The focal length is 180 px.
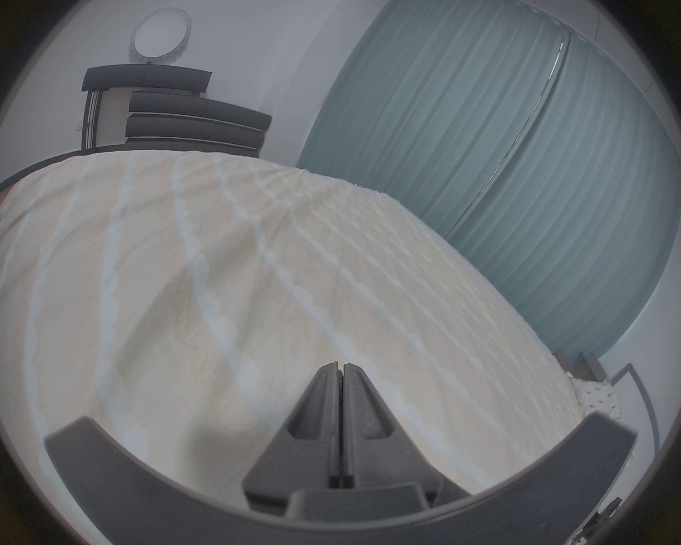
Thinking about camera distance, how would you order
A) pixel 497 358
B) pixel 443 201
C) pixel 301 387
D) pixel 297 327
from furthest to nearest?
pixel 443 201 > pixel 497 358 > pixel 297 327 > pixel 301 387

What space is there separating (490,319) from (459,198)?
1.027m

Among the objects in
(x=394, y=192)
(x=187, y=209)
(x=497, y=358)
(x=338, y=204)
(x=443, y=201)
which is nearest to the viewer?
(x=187, y=209)

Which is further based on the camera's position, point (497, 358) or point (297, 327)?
point (497, 358)

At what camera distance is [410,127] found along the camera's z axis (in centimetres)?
112.6

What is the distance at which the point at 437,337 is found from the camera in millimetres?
217

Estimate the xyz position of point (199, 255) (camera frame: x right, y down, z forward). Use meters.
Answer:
(-0.119, -0.015, 0.133)

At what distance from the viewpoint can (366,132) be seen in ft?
4.401

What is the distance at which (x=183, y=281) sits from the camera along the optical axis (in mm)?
109

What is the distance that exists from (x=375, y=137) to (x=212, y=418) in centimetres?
177.1

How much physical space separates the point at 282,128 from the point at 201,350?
2.049 meters

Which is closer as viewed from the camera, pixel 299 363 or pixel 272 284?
pixel 299 363

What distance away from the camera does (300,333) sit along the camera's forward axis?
0.136 meters

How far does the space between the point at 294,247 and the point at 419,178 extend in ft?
4.457

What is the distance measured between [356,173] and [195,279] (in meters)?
1.666

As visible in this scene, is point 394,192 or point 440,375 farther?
point 394,192

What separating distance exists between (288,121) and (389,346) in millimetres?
2068

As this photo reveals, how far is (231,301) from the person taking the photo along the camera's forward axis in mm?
124

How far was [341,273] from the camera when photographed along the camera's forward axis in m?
0.220

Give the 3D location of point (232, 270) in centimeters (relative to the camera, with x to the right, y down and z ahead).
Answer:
(-9.2, -0.2, 14.4)

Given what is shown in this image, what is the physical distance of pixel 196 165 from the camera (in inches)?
9.05

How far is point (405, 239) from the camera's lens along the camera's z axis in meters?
0.478

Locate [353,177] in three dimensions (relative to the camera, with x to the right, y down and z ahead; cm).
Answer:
(12.2, -84.8, 154.0)
